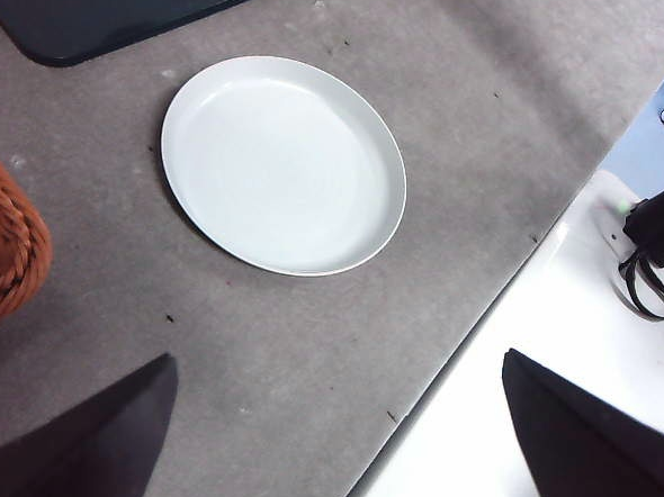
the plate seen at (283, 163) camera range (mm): 392
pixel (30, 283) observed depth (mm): 246
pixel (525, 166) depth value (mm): 498
